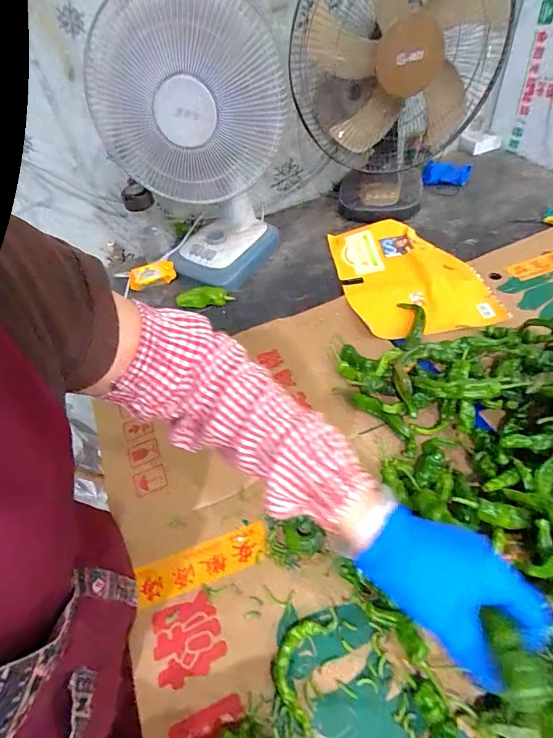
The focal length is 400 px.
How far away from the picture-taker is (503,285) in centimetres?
74.4

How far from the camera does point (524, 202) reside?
886mm

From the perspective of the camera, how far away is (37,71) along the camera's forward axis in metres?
0.688

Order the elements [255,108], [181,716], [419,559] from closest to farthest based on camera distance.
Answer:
[419,559] → [181,716] → [255,108]

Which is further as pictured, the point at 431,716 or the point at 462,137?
the point at 462,137

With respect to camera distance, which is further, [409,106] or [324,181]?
[324,181]

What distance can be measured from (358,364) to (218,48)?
0.569 metres

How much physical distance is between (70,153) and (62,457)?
0.766 meters

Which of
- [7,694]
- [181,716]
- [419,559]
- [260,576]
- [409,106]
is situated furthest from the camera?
[409,106]

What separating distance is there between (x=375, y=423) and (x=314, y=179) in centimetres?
71.7

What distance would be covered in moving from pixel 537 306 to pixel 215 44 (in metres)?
0.701

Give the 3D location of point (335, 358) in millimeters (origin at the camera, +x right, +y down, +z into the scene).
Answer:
(101, -18, 694)

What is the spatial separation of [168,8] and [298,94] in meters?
0.263

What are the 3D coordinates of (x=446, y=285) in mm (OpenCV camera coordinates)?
(322, -158, 770)

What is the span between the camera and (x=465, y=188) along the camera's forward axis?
3.150 ft

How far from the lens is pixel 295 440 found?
33.3 cm

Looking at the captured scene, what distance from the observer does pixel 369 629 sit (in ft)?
1.458

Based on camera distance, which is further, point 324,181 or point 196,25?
point 324,181

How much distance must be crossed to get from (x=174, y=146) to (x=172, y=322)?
45.5cm

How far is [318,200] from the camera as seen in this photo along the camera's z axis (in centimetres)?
104.9

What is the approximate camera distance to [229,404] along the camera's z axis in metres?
0.357

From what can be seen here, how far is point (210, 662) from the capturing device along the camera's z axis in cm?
44.2

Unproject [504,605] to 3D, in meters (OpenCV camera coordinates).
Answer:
(0.155, 0.160, 0.279)
